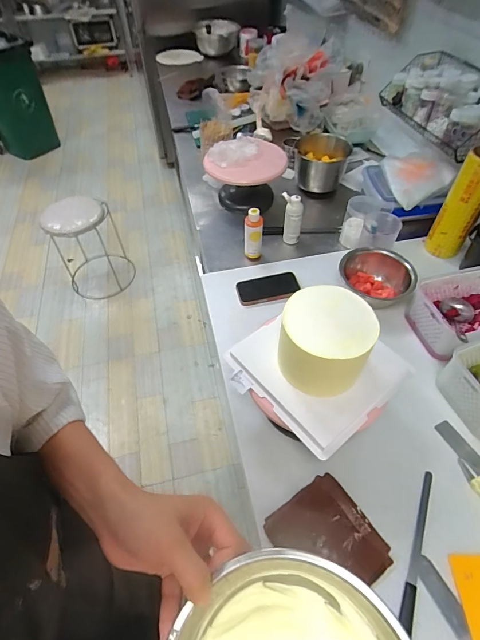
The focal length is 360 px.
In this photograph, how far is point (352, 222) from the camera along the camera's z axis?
0.950 meters

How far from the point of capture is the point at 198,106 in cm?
143.6

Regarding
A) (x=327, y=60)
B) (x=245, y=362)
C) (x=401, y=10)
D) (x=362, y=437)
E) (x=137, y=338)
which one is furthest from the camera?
(x=137, y=338)

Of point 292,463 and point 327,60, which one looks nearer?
point 292,463

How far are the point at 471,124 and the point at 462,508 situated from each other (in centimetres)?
82.5

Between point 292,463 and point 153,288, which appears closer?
point 292,463

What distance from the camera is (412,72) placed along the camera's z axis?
98.5 cm

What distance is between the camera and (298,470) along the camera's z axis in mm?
632

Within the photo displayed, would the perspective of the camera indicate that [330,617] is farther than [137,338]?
No

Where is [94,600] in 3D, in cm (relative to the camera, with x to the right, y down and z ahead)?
(-14.8, 28.5, 36.5)

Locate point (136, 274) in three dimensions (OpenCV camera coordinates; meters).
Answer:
(-0.543, -0.239, 1.887)

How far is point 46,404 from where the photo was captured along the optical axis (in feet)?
1.192

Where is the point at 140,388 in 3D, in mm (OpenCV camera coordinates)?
(-445, 305, 1599)

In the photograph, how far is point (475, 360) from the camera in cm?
68.4

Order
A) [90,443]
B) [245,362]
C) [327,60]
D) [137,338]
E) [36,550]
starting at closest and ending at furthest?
[36,550], [90,443], [245,362], [327,60], [137,338]

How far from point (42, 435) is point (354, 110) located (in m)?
1.366

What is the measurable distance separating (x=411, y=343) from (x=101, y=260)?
161.0 cm

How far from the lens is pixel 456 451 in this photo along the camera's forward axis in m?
0.642

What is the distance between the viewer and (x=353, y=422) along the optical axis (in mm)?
530

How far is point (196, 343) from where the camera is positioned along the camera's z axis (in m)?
1.710

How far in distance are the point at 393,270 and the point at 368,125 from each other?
685 millimetres

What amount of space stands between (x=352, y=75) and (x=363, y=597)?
1.593 m

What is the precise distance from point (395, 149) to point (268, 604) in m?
1.373
